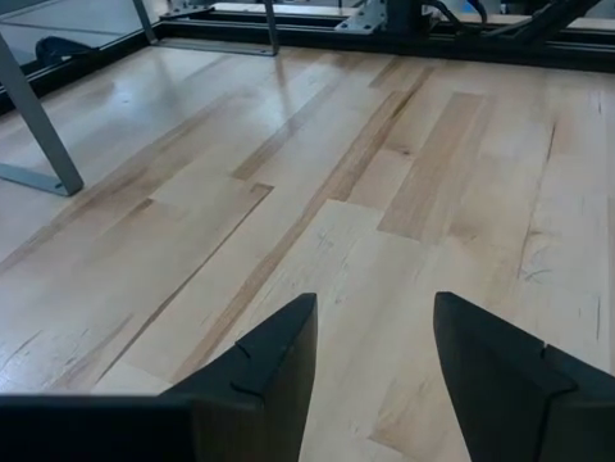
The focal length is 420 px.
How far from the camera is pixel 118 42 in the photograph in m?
0.580

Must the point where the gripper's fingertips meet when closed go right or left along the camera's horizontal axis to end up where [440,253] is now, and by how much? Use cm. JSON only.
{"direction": "right", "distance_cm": 6.0}

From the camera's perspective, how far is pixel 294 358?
0.074 meters

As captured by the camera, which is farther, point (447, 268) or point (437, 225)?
point (437, 225)

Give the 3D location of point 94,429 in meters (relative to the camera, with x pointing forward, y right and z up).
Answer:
(0.037, -0.018, -0.017)

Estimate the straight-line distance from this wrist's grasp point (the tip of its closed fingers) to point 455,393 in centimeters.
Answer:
2.8

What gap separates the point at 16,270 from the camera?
27.9 cm

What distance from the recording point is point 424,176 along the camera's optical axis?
0.299 meters

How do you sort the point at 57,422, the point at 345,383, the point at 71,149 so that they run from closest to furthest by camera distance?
the point at 57,422 < the point at 345,383 < the point at 71,149

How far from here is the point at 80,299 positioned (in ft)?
0.824

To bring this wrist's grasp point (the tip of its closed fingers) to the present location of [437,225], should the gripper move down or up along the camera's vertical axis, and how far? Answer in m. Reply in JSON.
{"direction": "up", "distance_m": 0.024}

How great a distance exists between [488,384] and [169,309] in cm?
19.6

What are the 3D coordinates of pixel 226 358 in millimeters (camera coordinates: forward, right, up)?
(70, -13, -21)

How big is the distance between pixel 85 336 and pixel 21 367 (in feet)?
0.102

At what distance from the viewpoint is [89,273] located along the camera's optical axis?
0.267 m

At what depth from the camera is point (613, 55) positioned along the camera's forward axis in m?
0.382

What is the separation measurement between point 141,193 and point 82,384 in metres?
0.159

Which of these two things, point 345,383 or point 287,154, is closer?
point 345,383

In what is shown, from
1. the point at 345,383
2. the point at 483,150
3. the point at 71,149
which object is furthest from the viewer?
the point at 71,149

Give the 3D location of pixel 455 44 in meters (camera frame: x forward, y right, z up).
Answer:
(0.446, 0.164, 0.206)

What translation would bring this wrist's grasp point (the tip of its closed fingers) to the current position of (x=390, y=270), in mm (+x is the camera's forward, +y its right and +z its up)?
(128, 29, -2)

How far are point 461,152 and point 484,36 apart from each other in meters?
0.204

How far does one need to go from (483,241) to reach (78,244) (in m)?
0.264

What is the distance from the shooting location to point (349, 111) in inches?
15.41

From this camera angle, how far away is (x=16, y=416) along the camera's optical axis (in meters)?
0.037

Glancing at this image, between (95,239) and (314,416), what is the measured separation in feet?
0.654

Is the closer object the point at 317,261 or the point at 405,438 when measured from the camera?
the point at 405,438
